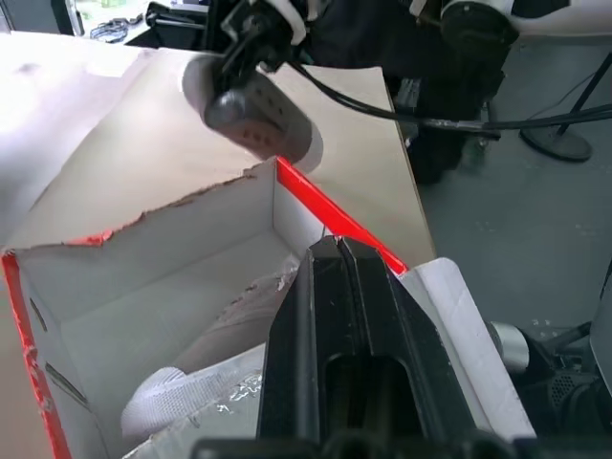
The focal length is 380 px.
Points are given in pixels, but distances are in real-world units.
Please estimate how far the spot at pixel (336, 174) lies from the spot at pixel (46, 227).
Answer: Roughly 27.4 cm.
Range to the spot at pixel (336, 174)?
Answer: Roughly 40.7 cm.
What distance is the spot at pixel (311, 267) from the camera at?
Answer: Roughly 7.5 cm.
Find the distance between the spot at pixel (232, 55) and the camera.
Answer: Roughly 28.0 cm.
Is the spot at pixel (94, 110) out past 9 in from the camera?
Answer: Yes.
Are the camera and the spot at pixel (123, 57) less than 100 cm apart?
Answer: Yes.
